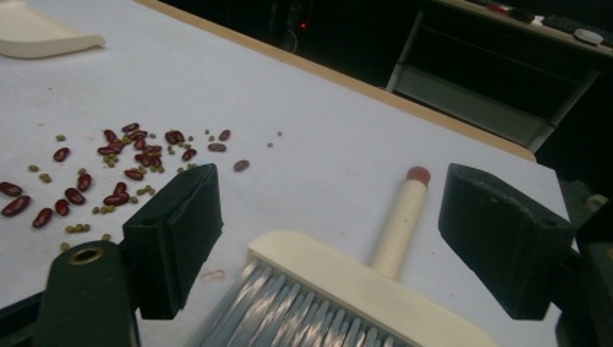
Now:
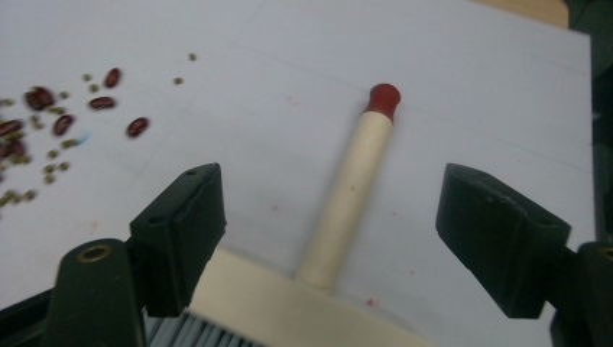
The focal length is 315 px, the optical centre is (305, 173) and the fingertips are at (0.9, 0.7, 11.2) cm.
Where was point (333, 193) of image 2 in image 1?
[388, 226]
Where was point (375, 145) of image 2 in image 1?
[417, 200]
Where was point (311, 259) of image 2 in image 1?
[380, 260]
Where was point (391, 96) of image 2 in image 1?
[424, 173]
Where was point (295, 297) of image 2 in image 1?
[373, 277]
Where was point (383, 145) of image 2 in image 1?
[423, 201]
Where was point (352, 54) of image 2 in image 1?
[390, 150]
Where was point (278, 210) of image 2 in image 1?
[345, 235]
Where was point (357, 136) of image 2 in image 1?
[404, 192]
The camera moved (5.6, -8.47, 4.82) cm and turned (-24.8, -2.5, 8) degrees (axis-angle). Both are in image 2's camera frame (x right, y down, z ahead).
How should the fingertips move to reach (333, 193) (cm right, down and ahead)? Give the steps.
Match in image 1: (388, 226)
Lens distortion: small
Corrected for the turn = (388, 226) rotated by (24.8, 2.5, -8) degrees = (403, 73)
Disparity in y = 73 - 193 = -120 px
Pixels from centre = 73 - 173 = -100 px
Depth = (focal length × move down - pixels from centre × move ahead) / disparity = (315 × (-8.47) - (-100) × 4.82) / (-120) = (-2668.05 - (-482)) / (-120) = -2186.05 / (-120) = 18.2 cm
Right of the camera = (x - centre x) × depth / focal length = (333 - 305) × 18.2 / 315 = 1.6 cm
Down from the camera = (y - centre y) × depth / focal length = (193 - 173) × 18.2 / 315 = 1.2 cm
Offset = (right, down, depth) - fingertips = (1.6, 1.2, 18.2) - (0.9, 0.7, 11.2) = (0.7, 0.5, 7.0) cm
Would the fingertips close on that exact spot? no
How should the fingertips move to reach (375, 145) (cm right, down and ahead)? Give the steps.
Match in image 1: (417, 200)
Lens distortion: small
Corrected for the turn = (417, 200) rotated by (24.8, 2.5, -8) degrees = (434, 40)
Disparity in y = 40 - 145 = -105 px
Pixels from centre = 40 - 173 = -133 px
Depth = (focal length × move down - pixels from centre × move ahead) / disparity = (315 × (-8.47) - (-133) × 4.82) / (-105) = (-2668.05 - (-641.06)) / (-105) = -2026.99 / (-105) = 19.3 cm
Right of the camera = (x - centre x) × depth / focal length = (375 - 305) × 19.3 / 315 = 4.3 cm
Down from the camera = (y - centre y) × depth / focal length = (145 - 173) × 19.3 / 315 = -1.7 cm
Offset = (right, down, depth) - fingertips = (4.3, -1.7, 19.3) - (0.9, 0.7, 11.2) = (3.4, -2.4, 8.1) cm
Would the fingertips close on that exact spot? no
